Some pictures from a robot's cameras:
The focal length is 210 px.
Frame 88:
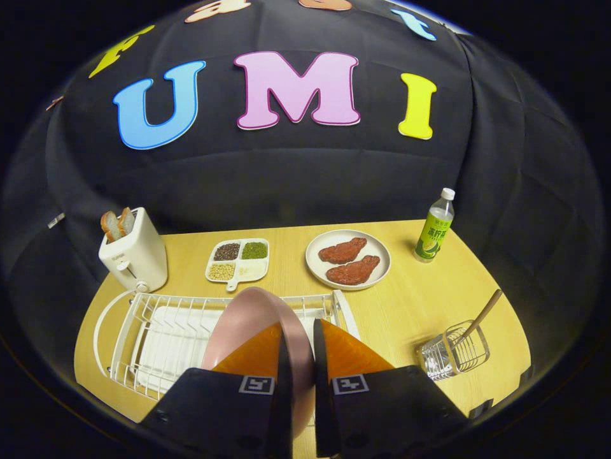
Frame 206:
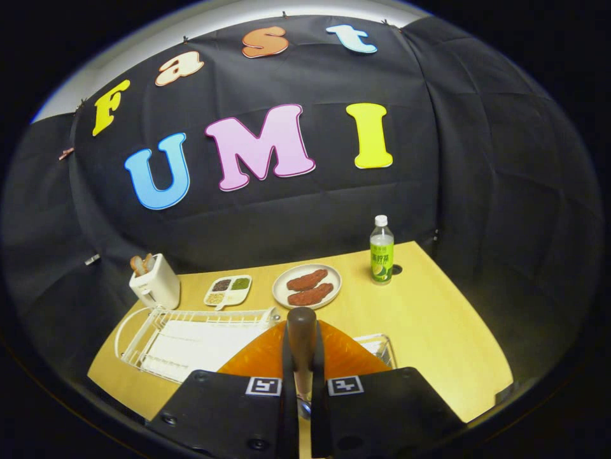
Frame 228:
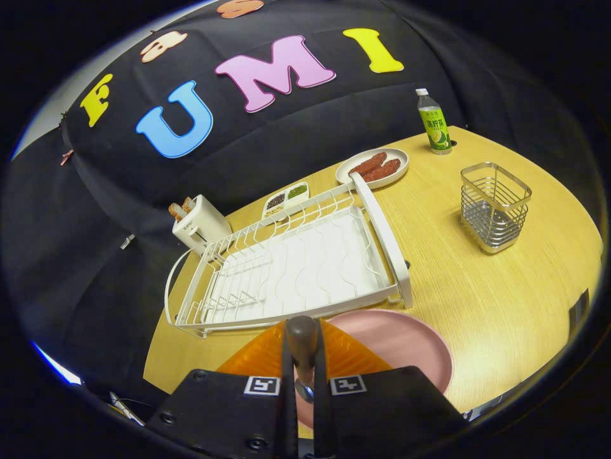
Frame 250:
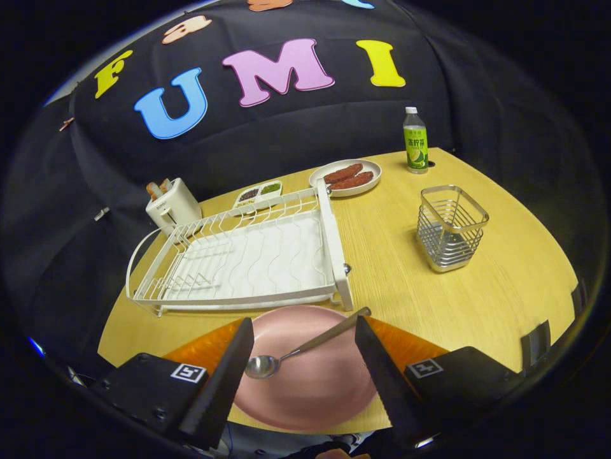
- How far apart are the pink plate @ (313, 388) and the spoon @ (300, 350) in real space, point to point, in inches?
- Around 2.4 inches.
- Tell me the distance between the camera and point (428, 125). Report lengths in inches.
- 27.1 inches or so.
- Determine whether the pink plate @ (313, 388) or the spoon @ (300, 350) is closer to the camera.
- The pink plate.
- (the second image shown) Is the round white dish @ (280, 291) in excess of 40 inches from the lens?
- No
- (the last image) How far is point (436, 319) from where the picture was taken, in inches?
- The depth is 8.3 inches.
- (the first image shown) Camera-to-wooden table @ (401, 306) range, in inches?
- About 14.4 inches.
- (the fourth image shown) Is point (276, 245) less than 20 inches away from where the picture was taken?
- Yes
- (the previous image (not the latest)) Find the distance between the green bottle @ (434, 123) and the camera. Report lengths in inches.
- I'd estimate 14.7 inches.
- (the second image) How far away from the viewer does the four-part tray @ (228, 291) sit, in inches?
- Depth: 24.1 inches.
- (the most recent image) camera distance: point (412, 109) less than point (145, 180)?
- Yes
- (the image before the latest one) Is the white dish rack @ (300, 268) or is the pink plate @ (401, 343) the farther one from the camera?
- Looks like the white dish rack.
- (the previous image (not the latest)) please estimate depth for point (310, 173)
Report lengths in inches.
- I'd estimate 30.2 inches.
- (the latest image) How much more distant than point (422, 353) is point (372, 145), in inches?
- I'd say 26.1 inches.
